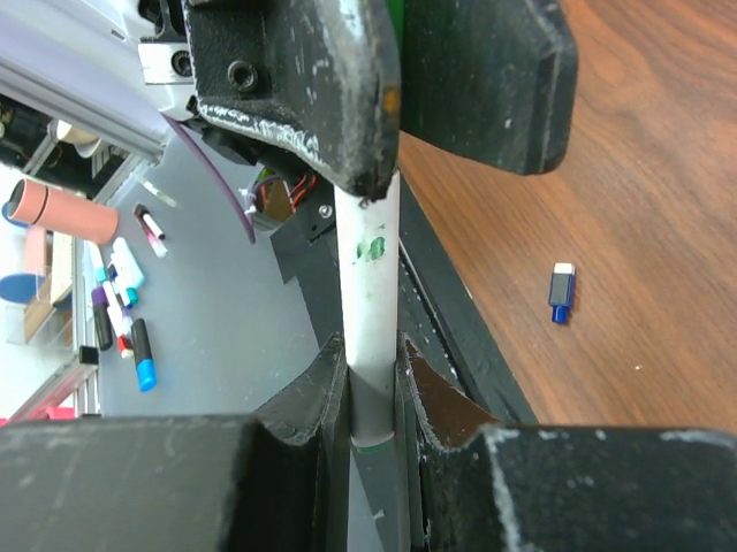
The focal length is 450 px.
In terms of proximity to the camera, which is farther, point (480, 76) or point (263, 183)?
point (263, 183)

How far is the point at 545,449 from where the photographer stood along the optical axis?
0.106 ft

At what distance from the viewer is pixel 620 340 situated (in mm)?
280

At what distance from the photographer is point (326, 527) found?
6.9 cm

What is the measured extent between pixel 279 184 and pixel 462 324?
283mm

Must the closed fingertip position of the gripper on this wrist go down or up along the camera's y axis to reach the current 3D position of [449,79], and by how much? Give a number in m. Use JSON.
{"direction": "up", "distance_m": 0.044}

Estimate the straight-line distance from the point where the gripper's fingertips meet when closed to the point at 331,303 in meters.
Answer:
0.28

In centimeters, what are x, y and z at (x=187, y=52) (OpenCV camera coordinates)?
(-4.6, -5.6, 10.8)

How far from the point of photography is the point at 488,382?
32.4 cm

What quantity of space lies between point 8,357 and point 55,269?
492 millimetres

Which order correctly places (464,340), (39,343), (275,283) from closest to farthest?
(464,340), (275,283), (39,343)

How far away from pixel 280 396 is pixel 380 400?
1.45 inches

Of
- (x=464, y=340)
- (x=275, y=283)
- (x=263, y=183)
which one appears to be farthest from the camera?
(x=263, y=183)

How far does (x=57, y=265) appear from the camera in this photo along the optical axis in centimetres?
201.5

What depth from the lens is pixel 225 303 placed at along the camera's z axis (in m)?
0.52

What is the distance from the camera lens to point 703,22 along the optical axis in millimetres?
295

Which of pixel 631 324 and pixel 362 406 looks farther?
pixel 631 324

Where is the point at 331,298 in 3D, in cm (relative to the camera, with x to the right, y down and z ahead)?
(-4.4, 1.4, 42.6)

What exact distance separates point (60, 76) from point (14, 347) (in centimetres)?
206.7

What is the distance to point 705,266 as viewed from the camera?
26.3 centimetres

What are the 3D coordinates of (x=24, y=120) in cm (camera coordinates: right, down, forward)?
(-95.8, -44.3, 121.4)

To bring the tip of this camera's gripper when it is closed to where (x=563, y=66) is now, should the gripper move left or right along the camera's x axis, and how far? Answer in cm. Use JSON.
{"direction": "right", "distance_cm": 1.9}

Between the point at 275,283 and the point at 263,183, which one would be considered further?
the point at 263,183

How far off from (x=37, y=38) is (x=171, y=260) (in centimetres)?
31.7

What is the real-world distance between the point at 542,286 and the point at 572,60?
0.29m

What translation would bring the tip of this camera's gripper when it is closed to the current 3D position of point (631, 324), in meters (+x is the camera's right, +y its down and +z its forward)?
(0.159, 0.008, 0.130)

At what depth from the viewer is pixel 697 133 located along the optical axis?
0.28 meters
